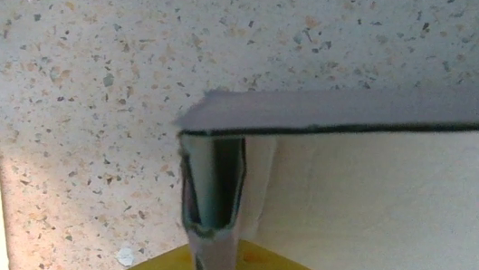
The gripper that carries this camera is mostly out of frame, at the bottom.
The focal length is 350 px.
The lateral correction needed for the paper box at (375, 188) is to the right.
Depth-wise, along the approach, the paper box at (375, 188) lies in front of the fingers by 3.2 cm.
